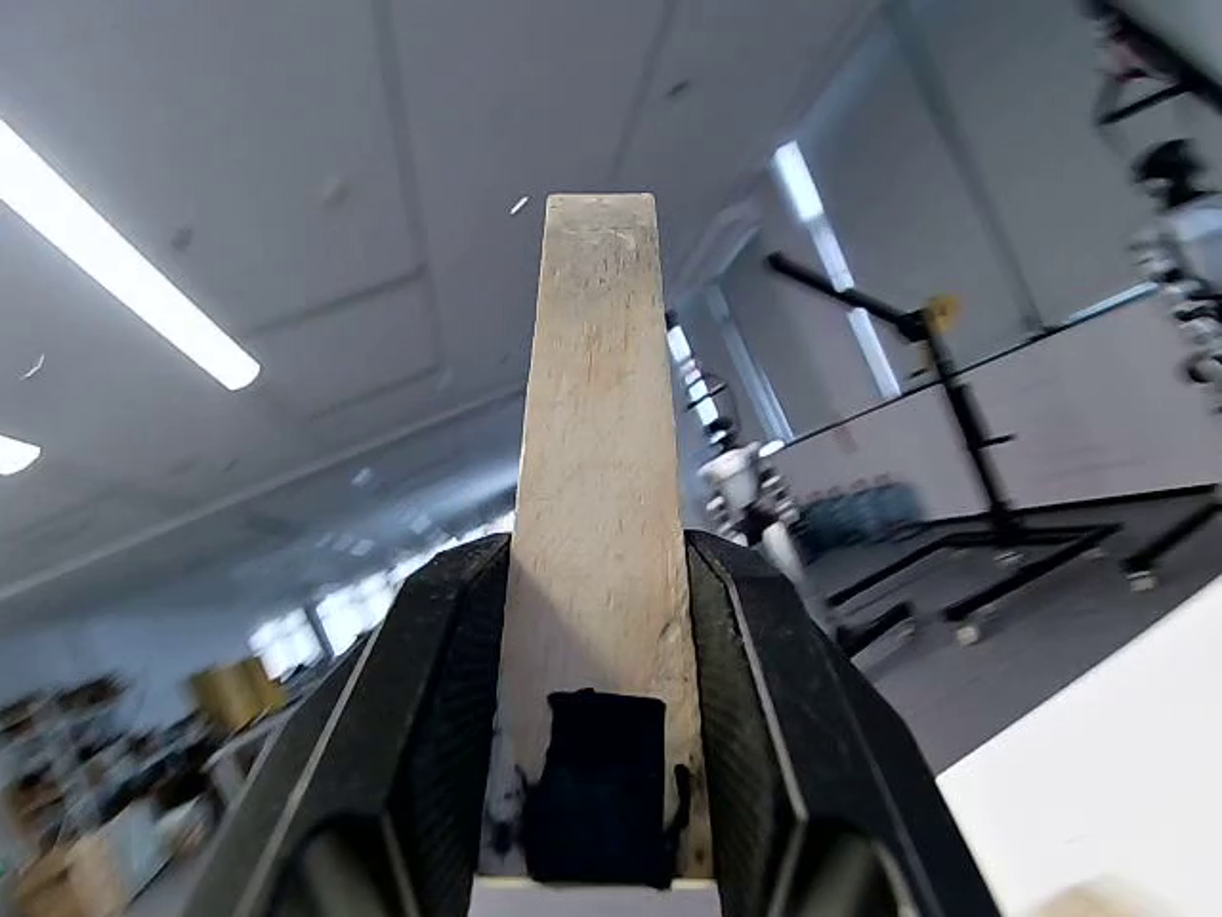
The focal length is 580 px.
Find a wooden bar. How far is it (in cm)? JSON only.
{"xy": [598, 402], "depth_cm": 10.4}
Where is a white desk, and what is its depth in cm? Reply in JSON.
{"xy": [1127, 736], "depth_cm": 45.6}
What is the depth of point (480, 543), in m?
0.087
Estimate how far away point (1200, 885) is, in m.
0.317
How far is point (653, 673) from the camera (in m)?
0.079
